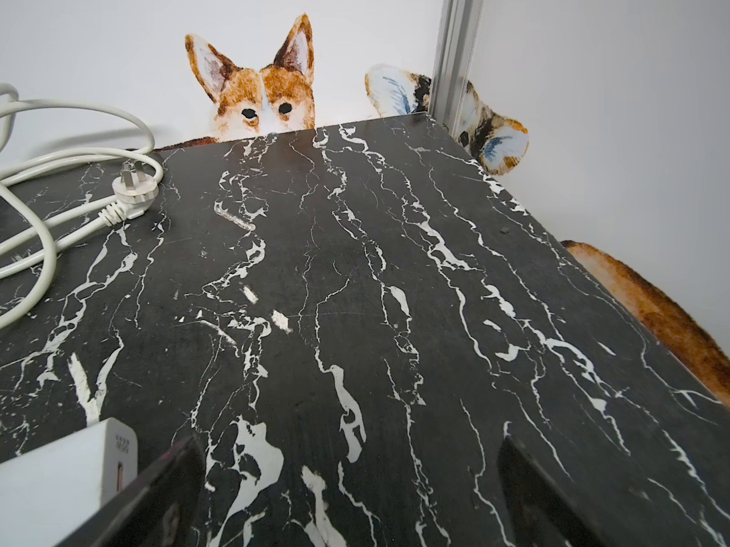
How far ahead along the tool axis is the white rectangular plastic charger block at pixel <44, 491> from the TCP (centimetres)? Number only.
1.5
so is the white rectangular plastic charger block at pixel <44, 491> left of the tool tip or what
Yep
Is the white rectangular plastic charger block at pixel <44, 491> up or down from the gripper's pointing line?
down
